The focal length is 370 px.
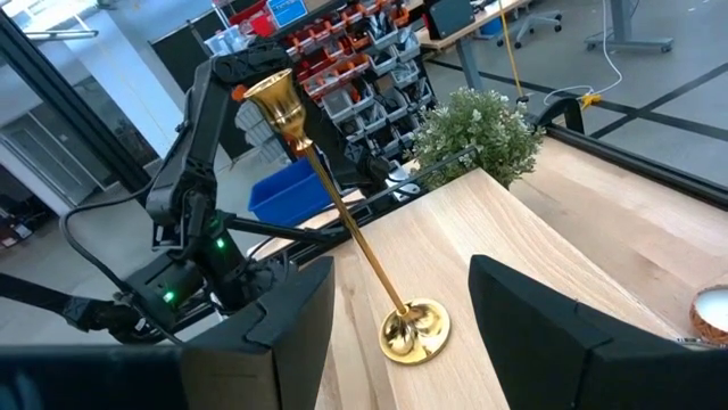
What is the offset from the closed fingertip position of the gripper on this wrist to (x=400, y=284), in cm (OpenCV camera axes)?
(2.7, 6.2, 28.0)

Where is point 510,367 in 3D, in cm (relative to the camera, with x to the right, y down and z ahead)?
(3.2, 3.6, 8.2)

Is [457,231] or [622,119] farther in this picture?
[622,119]

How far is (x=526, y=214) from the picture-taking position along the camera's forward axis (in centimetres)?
38.8

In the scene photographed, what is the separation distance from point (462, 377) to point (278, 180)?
8.232ft

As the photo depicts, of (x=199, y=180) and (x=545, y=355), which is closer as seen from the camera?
(x=545, y=355)

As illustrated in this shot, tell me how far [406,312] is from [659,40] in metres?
3.17

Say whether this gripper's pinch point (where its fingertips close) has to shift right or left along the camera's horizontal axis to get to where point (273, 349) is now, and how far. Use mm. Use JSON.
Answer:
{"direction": "left", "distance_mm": 25}

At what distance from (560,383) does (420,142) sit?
50.8cm

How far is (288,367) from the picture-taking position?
6.5 centimetres

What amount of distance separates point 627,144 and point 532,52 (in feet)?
6.30

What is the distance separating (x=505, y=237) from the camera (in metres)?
0.38

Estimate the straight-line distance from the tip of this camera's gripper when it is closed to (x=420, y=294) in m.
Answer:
0.27

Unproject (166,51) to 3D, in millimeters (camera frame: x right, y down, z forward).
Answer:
(-2235, -1746, 4096)

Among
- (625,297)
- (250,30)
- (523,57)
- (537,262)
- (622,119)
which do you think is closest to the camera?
(625,297)

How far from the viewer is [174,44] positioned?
406.7 centimetres

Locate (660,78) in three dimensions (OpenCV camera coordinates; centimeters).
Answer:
(180.6, -79.3, 223.3)

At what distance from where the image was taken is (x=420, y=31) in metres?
2.35

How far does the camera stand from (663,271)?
0.42 m

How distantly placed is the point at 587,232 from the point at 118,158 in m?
0.74

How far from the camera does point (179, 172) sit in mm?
434

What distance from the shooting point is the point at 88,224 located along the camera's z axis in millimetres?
5151

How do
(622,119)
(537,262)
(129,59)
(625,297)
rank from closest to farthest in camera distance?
(625,297)
(537,262)
(622,119)
(129,59)

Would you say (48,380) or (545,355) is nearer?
(48,380)

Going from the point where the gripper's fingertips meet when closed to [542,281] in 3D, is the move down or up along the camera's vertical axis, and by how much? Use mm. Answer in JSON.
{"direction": "down", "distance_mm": 45}

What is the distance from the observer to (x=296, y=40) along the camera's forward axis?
210.9 centimetres

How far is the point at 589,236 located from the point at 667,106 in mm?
2096
